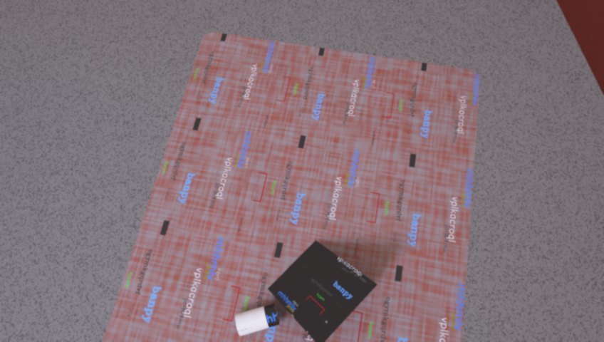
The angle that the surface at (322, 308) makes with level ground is 45°.
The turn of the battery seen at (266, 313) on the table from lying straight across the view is 16°.
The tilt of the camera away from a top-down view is 20°.
